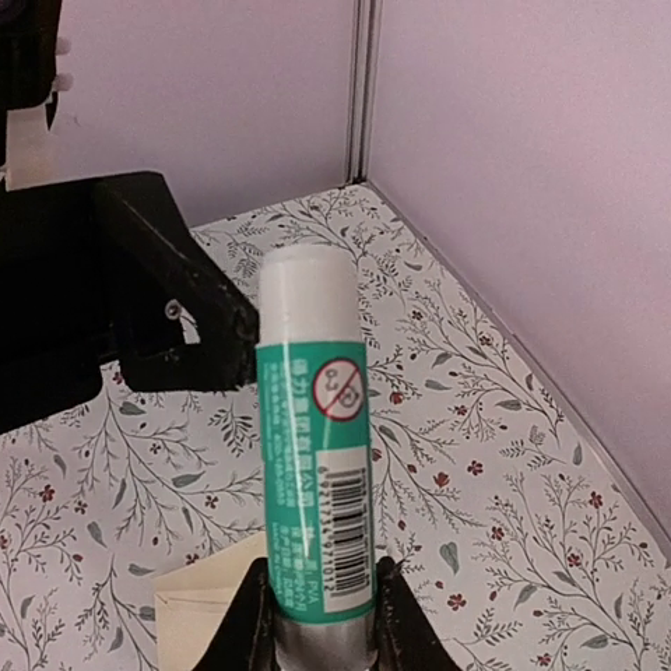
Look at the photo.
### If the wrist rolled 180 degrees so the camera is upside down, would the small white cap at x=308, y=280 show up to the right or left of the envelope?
left

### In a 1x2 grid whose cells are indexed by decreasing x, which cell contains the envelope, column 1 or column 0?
column 1

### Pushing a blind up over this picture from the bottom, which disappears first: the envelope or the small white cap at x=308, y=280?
the envelope

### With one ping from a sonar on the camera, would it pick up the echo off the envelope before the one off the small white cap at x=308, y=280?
no

